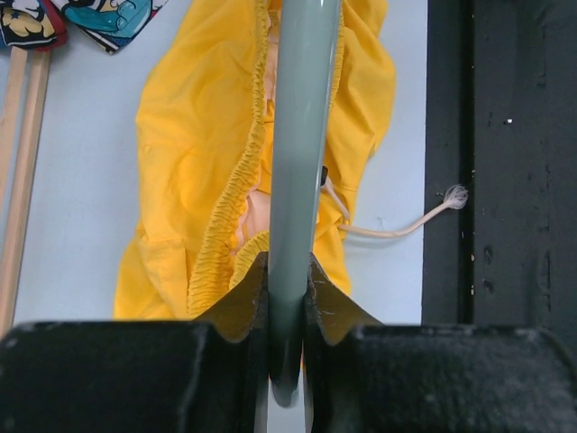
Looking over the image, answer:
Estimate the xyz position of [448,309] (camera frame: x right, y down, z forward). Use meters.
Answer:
(0.140, 0.081, 0.312)

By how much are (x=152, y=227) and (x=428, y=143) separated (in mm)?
258

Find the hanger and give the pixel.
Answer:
(302, 135)

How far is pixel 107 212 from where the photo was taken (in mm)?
379

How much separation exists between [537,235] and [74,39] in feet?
1.752

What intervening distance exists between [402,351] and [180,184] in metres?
0.295

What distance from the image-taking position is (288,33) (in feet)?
0.237

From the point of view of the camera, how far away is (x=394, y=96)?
1.123ft

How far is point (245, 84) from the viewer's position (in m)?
0.311

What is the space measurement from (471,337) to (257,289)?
0.241ft

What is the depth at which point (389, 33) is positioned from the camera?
13.86 inches

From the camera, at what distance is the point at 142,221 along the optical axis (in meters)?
0.281

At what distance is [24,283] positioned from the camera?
384 mm

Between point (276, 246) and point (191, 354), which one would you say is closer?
point (191, 354)

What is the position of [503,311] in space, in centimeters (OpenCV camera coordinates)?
(18.1, 7.9, 29.9)

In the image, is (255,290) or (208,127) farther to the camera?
(208,127)

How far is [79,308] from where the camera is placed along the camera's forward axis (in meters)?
0.370

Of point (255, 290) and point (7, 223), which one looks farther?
point (7, 223)
